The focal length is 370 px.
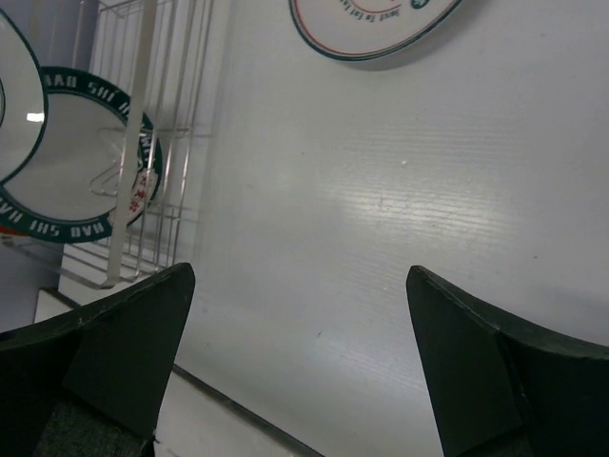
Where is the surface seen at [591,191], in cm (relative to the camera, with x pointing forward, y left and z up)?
(23.9, -18.6, 2.6)

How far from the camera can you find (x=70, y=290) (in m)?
0.65

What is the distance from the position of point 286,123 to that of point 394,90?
11.8cm

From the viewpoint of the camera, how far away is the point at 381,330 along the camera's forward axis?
315 mm

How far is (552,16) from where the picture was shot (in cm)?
25.7

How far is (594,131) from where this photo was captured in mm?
240

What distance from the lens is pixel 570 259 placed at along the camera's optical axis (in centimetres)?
24.3

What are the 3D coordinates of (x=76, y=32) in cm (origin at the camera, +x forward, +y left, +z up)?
(65.7, 41.0, 35.5)

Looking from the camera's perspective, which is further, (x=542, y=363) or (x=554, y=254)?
(x=554, y=254)

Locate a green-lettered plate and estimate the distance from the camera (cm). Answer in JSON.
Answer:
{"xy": [81, 167], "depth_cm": 42.5}

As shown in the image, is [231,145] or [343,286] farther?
[231,145]

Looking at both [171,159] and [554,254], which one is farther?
[171,159]

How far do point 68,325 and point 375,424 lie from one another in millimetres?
289

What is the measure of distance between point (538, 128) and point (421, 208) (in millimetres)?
100

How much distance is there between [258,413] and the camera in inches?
15.12

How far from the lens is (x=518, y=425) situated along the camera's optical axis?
0.225 feet

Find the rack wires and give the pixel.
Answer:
[132, 143]

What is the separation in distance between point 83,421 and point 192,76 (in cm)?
47.1

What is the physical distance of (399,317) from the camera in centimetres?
30.7
